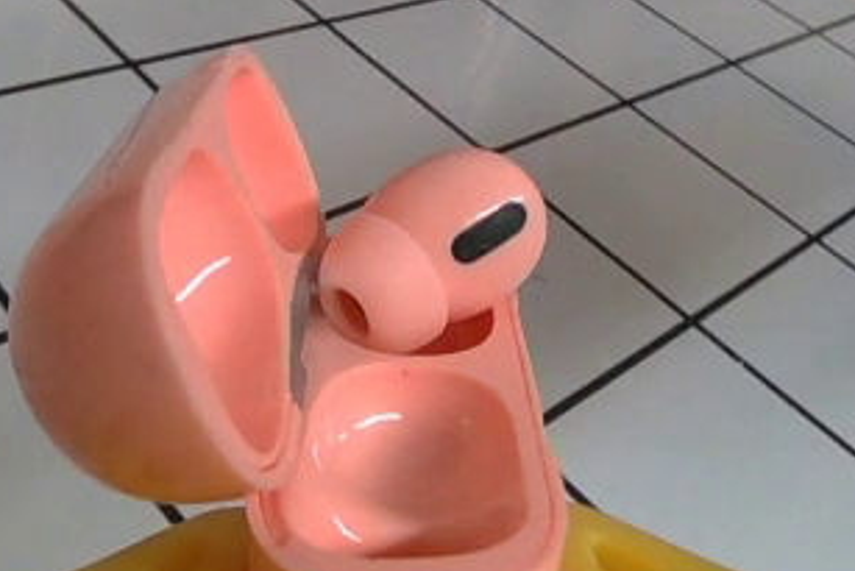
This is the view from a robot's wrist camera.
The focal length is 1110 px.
(1) Adding atmospheric haze in post, where far objects fade toward gray, which of the lid @ [151, 299] or the coral-pink earbud @ [449, 238] would fade more toward gray?
Solution: the coral-pink earbud
(2) Which direction should the lid @ [151, 299] be nudged, right or left, to bring it sideways toward the coral-pink earbud @ [449, 238] in the picture?
Solution: right
(3) Would light from a torch held at the coral-pink earbud @ [449, 238] have to travel left or right across the picture to reach the lid @ [151, 299]?
Solution: left
